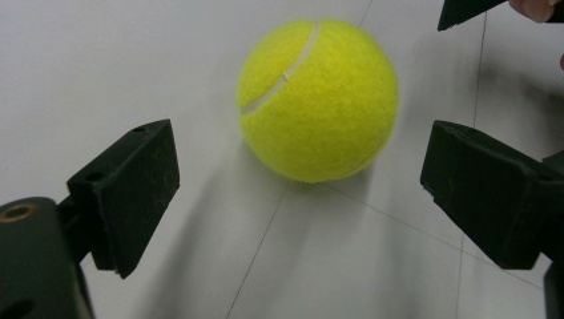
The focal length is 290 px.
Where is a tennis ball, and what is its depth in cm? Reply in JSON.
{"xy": [318, 88], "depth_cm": 9.4}
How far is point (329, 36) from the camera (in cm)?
9.8
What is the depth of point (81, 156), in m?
0.13
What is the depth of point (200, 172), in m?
0.14
